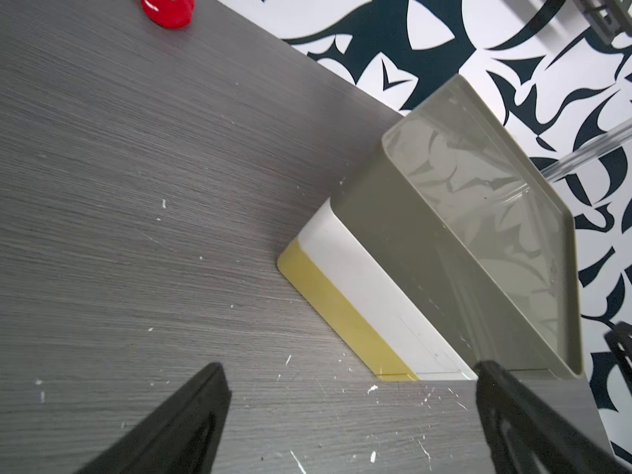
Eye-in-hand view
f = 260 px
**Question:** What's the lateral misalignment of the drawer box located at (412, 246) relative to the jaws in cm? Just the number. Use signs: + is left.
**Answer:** -4.6

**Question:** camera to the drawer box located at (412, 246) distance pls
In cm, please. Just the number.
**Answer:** 18.6

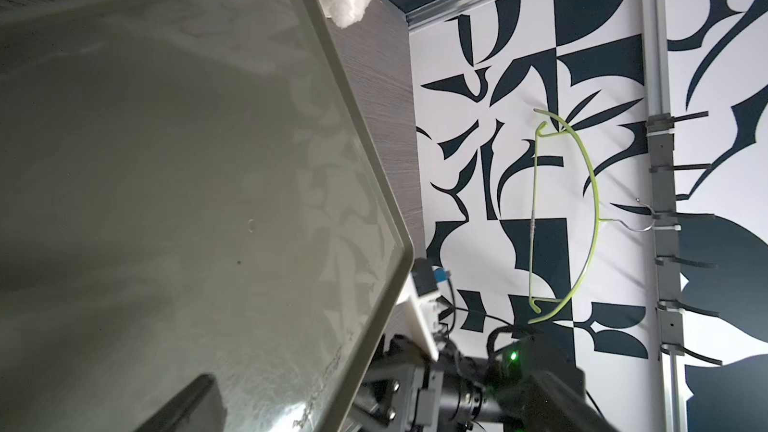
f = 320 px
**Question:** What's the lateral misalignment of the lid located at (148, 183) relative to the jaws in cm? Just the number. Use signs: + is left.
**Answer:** 7.4

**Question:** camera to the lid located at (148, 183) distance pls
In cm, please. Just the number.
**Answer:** 10.9

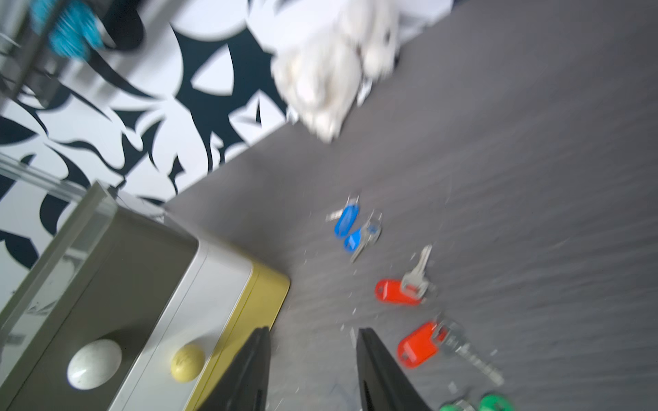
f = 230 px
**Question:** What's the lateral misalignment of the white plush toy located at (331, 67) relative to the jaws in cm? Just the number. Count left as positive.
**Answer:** -1.6

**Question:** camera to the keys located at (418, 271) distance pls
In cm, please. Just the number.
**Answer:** 23.6

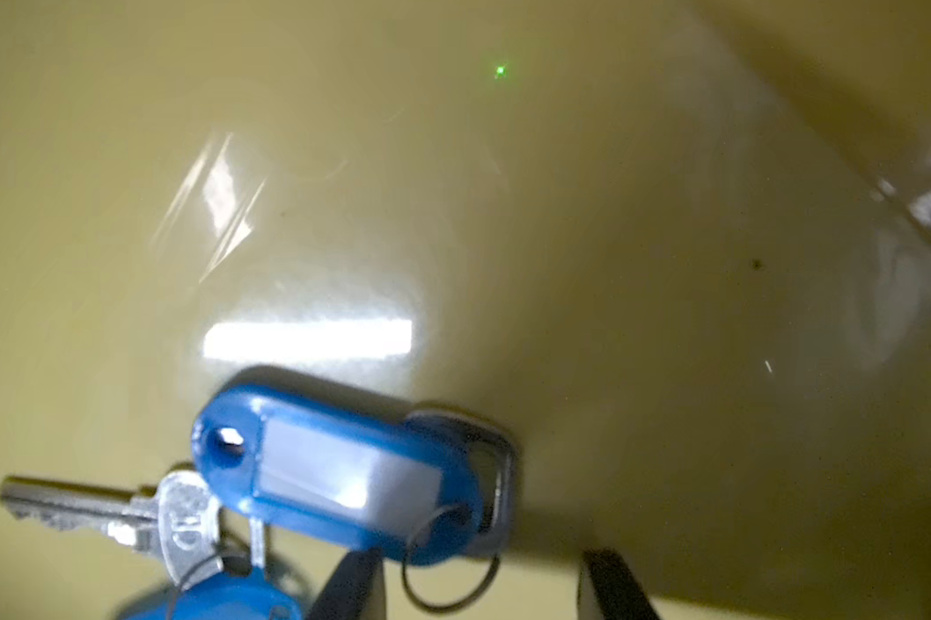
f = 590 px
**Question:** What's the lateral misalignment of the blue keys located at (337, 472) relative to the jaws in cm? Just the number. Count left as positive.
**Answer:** 2.6

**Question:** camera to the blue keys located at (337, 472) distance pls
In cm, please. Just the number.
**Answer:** 9.6

